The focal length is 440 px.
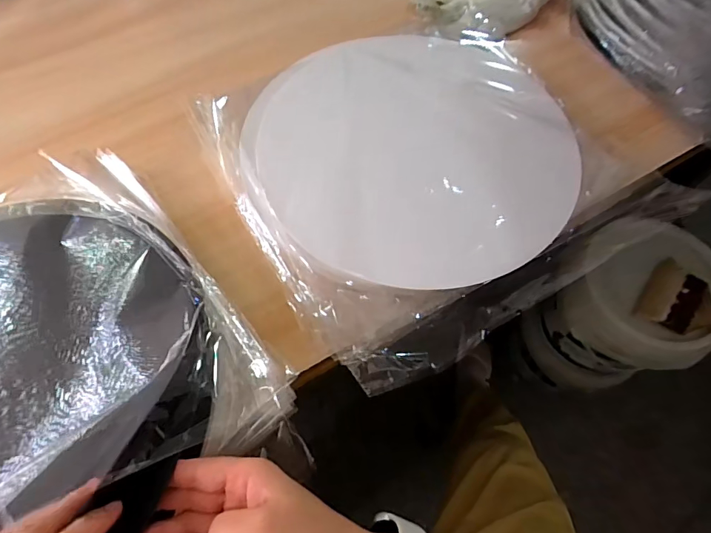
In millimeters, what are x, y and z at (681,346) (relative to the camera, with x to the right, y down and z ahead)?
(540, 133, 760)

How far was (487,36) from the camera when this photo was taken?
52.7 centimetres

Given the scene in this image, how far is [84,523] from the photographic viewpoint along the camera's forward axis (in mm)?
233

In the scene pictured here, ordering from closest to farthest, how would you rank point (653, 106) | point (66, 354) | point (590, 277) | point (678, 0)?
point (66, 354) < point (678, 0) < point (653, 106) < point (590, 277)

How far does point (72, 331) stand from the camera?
31.9 cm

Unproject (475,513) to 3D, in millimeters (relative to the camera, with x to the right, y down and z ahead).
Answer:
(162, 337, 610)

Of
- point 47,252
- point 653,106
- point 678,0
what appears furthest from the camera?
point 653,106

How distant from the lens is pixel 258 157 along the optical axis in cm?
42.0

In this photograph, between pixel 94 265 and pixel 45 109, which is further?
pixel 45 109

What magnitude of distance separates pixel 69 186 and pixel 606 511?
1.193 meters

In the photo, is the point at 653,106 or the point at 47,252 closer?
the point at 47,252

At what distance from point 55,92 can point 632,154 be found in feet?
2.031

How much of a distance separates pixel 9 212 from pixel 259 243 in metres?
0.211

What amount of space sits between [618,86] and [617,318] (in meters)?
0.409

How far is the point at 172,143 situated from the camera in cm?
44.8

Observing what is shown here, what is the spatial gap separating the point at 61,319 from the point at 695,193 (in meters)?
0.498

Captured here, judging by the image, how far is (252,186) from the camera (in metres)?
0.406

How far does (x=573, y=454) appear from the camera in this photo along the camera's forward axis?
1.069 m

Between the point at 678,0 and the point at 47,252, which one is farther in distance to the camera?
the point at 678,0

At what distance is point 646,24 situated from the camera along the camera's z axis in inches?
17.75

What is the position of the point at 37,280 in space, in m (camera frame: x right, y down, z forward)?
(-0.248, 0.011, 0.333)

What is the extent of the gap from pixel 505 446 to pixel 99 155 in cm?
66.2

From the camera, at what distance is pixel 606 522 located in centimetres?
100.7
